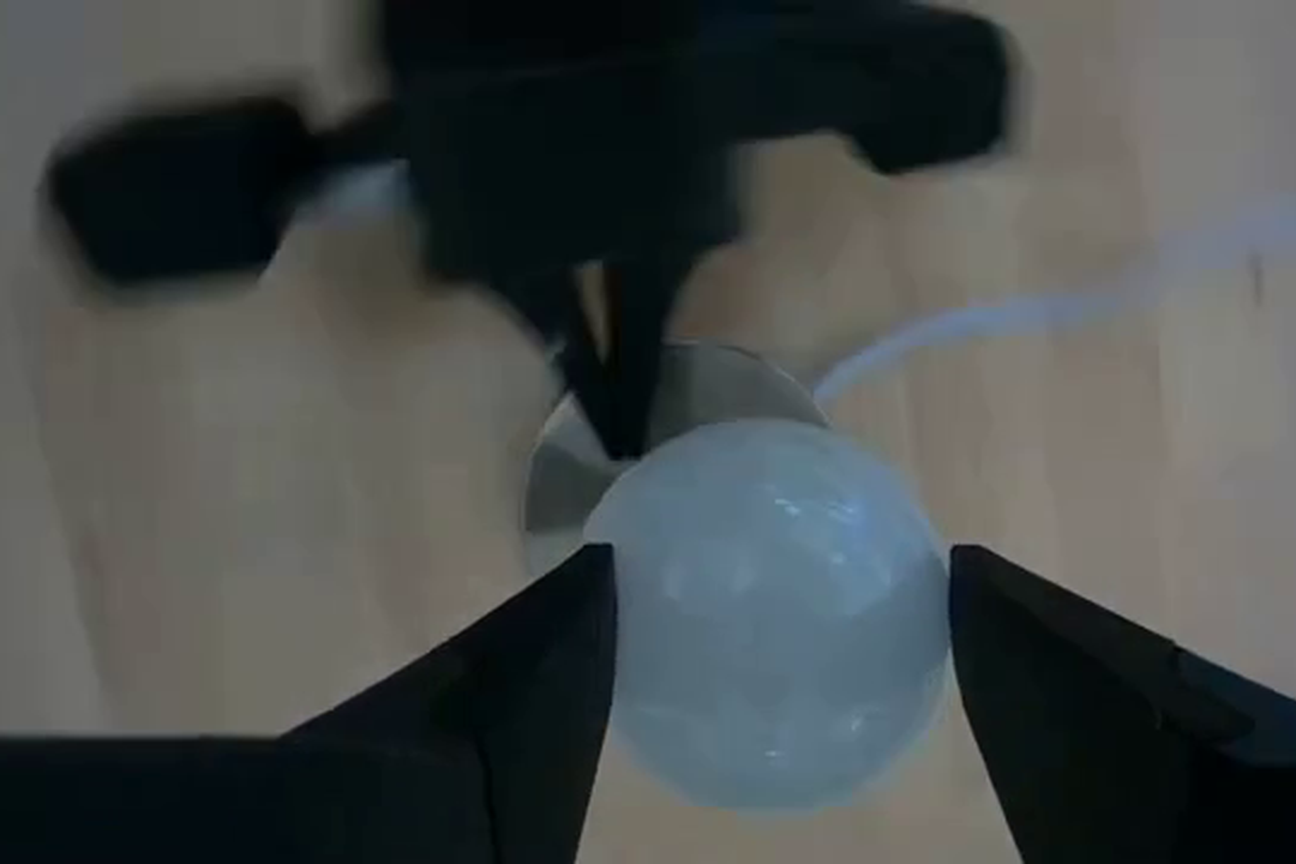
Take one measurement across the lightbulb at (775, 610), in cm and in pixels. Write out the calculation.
Actual size ≈ 5.5 cm
Opposite edges: (747, 420), (804, 807)
Size in the image = √((804 - 747)² + (807 - 420)²) = 391 px
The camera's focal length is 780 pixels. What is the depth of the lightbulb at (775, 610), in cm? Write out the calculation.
Distance = focal length · actual size / size in the image = 780 · 5.5 / 391 = 11.0 cm
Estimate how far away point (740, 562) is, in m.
0.104
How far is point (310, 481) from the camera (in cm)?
23.6
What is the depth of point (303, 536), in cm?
23.7
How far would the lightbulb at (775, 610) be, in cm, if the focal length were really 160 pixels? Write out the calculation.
Distance = focal length · actual size / size in the image = 160 · 5.5 / 391 = 2.3 cm
